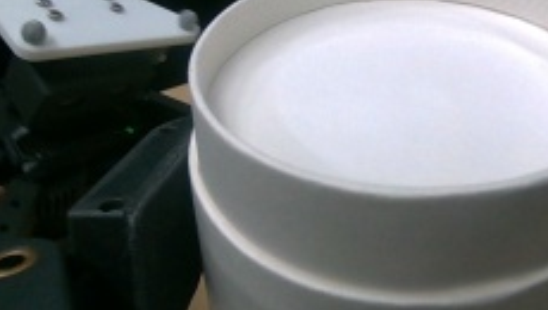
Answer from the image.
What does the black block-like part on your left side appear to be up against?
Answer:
A round white container
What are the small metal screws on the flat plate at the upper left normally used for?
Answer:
They are normally used to fasten parts together.
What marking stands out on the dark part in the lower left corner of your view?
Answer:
It has a gold-coloured ring around a hole.
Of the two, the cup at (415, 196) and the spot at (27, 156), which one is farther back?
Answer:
spot at (27, 156)
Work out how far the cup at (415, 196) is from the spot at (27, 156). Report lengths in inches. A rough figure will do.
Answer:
7
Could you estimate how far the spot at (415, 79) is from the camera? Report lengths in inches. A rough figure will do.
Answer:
3
